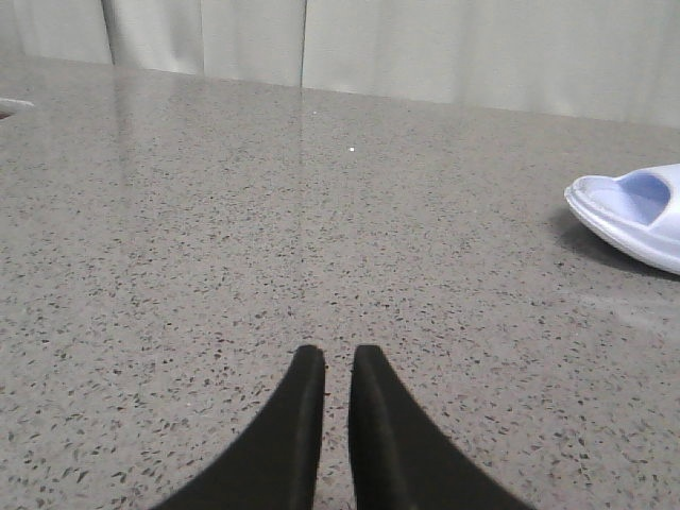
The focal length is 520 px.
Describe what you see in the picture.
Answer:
A robot's gripper points over a mostly empty speckled counter, with a pale wall behind it and a white rounded item partly in view on the right.
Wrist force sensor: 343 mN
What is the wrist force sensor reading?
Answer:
343 mN
Give the along-axis distance from the fingertip plane to the slipper near (638, 213).
Answer:
19.9 cm.
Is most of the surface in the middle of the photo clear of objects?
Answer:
Yes, it's mostly clear.
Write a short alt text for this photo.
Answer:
A speckled stone surface with a white, curved object at the right edge and dark gripper fingers at the bottom.
